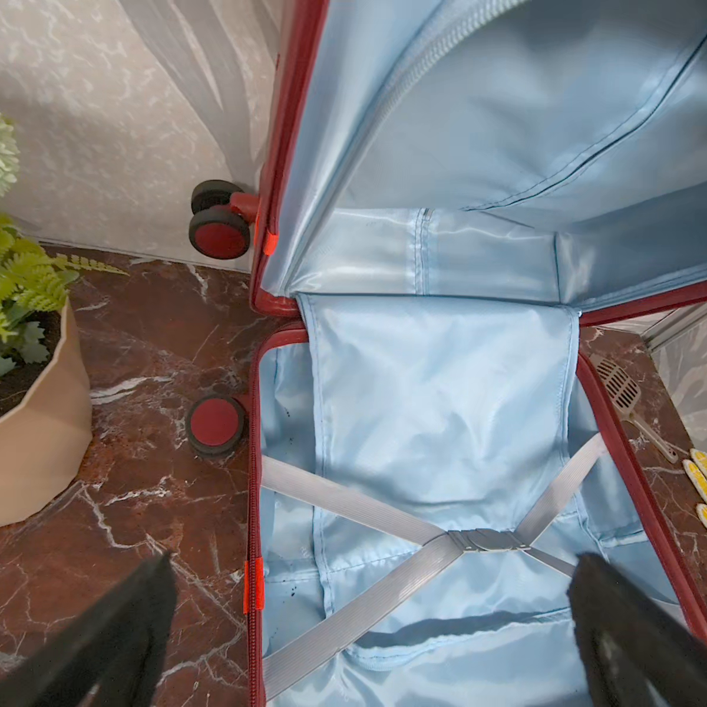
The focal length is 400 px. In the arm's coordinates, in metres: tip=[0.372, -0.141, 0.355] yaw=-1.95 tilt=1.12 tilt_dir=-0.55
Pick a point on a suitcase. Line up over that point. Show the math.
Suitcase: at (470, 214)
Where the gripper would land: (263, 628)
Gap right in the picture ≈ 0.128 m
Gap up in the picture ≈ 0.297 m
Picture right, in the arm's axes = (cos(yaw), sin(yaw)) = (cos(-1.95), sin(-1.95)) = (-0.370, -0.929)
Picture up, in the arm's axes = (-sin(yaw), cos(yaw)) = (0.929, -0.370)
Move = gap right * picture right + gap up * picture up = 0.128 * (-0.370, -0.929) + 0.297 * (0.929, -0.370) = (0.229, -0.229) m
Goal = tip + move = (0.372, -0.141) + (0.229, -0.229) = (0.601, -0.370) m
Length of the move = sqrt(0.229^2 + (-0.229)^2) = 0.324 m
Lined up already (within 0.02 m)? 0.324 >= 0.02, so no
